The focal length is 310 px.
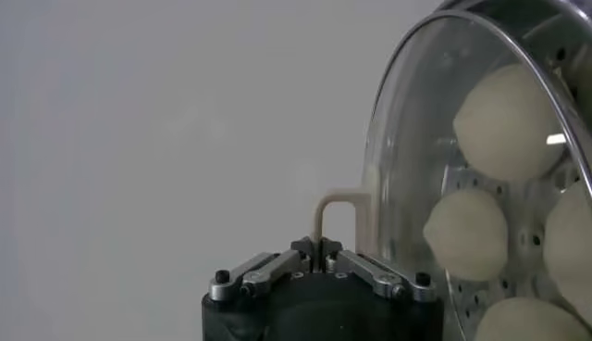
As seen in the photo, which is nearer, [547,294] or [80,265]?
[547,294]

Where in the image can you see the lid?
(407, 139)

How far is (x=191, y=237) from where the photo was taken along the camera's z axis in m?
0.523

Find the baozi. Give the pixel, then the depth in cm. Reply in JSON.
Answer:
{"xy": [465, 233], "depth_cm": 23.2}

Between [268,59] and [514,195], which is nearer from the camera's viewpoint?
[514,195]

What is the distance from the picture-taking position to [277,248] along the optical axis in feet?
1.676

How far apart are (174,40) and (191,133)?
0.553 ft

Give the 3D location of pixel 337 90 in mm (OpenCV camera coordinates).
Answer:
(67, -139, 519)

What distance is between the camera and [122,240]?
530mm

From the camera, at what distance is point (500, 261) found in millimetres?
223

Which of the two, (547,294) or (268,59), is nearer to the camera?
(547,294)

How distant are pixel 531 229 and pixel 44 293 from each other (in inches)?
28.22

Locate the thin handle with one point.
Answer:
[335, 199]

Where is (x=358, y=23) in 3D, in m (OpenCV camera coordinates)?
(0.105, -0.256, 0.524)

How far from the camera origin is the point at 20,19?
543mm

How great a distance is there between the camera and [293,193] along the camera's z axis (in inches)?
20.20

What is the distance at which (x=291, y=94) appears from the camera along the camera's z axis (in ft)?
1.705

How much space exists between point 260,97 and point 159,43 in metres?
0.207

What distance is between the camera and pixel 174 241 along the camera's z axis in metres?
0.525

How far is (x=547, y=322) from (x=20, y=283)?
744 mm
